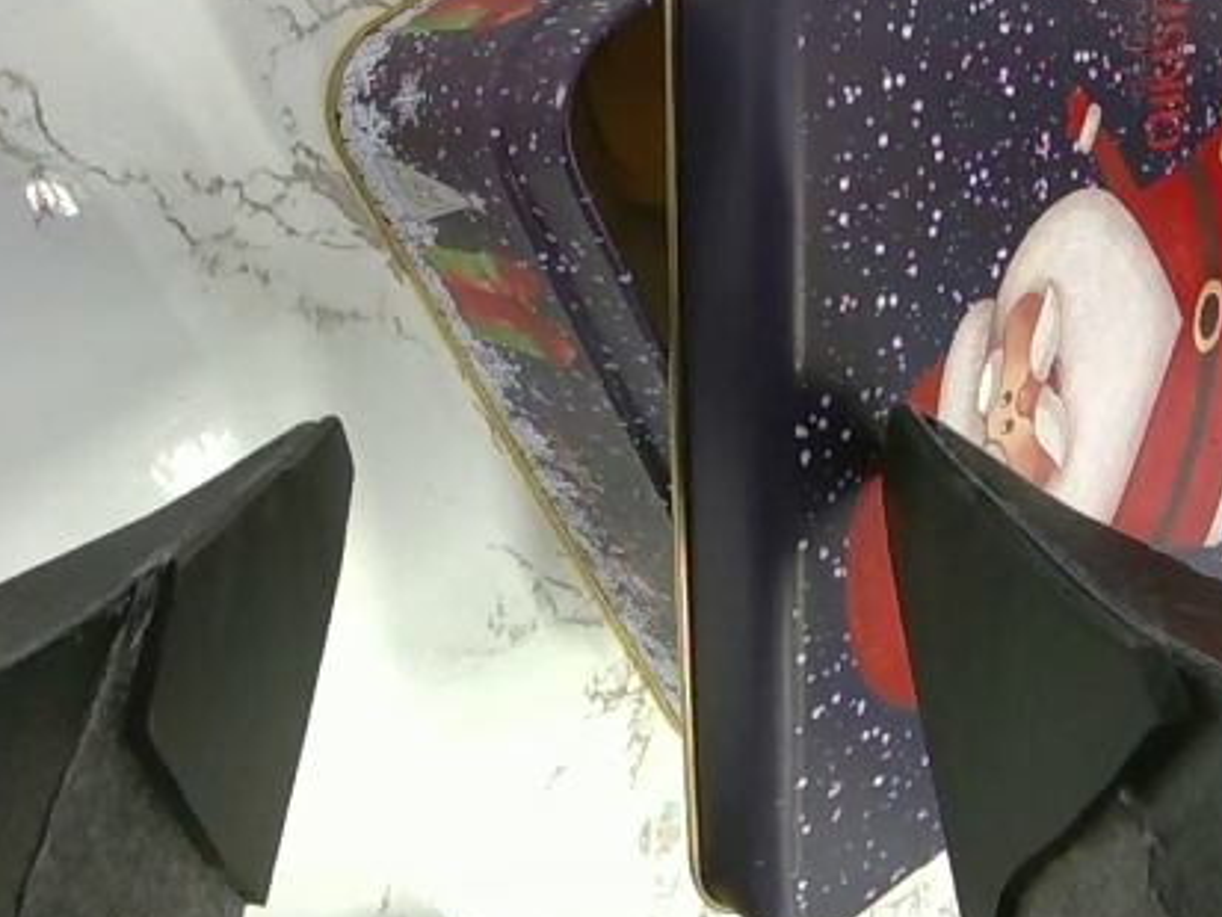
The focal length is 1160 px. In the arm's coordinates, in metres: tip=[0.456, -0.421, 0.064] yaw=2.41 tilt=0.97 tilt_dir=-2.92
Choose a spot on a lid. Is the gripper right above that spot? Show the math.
Lid: pixel (989, 28)
Going straight down, the gripper lands at: (607, 442)
Offset right in the picture ≈ 0.044 m
Offset up in the picture ≈ 0.053 m
Picture right, in the arm's axes = (cos(yaw), sin(yaw)) = (cos(2.41), sin(2.41)) = (-0.744, 0.668)
Picture up, in the arm's axes = (-sin(yaw), cos(yaw)) = (-0.668, -0.744)
Move = offset right × picture right + offset up × picture up = 0.044 × (-0.744, 0.668) + 0.053 × (-0.668, -0.744) = (-0.068, -0.010) m
Target = tip + move = (0.456, -0.421) + (-0.068, -0.010) = (0.388, -0.431) m
Distance to move = √((-0.068)² + (-0.010)²) = 0.069 m
Lined up (within 0.02 m)? 0.069 ≥ 0.02, so no
